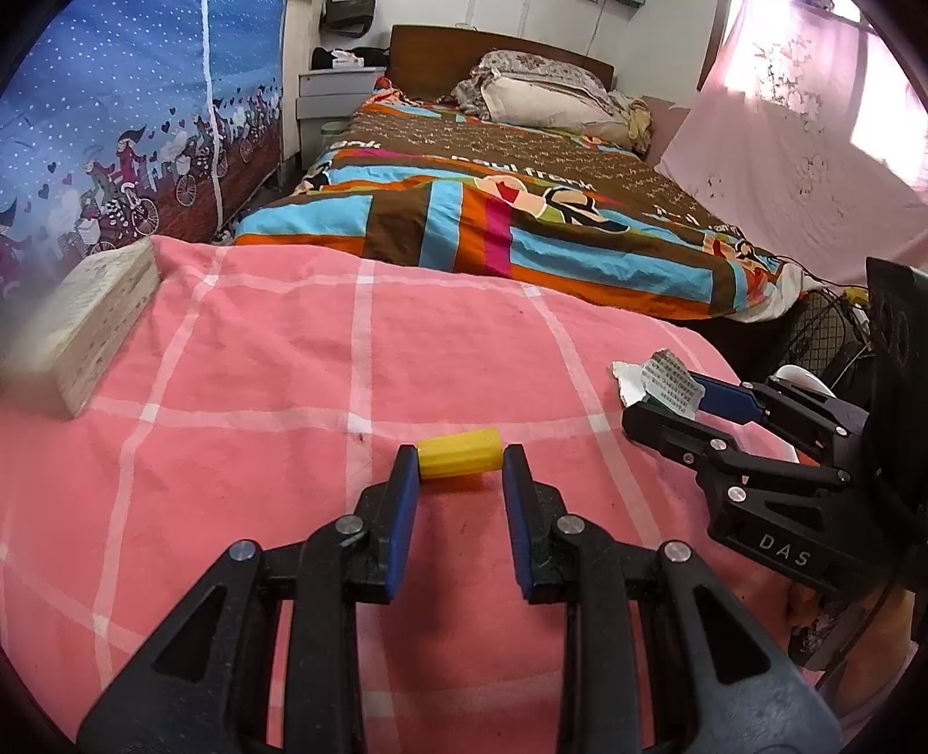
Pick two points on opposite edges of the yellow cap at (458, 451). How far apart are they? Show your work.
Actual size ≈ 1.5 cm
Edge pixels: (456, 434), (463, 476)
Size in pixels = √((463 - 456)² + (476 - 434)²) = 43 px
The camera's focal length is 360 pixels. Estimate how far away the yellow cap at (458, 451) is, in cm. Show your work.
Depth = focal length · actual size / size in pixels = 360 · 1.5 / 43 = 12.6 cm
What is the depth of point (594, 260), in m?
0.483
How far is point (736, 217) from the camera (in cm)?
96.2
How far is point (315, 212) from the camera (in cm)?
39.7
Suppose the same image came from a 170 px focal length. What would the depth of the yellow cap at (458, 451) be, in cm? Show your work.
Depth = focal length · actual size / size in pixels = 170 · 1.5 / 43 = 5.9 cm
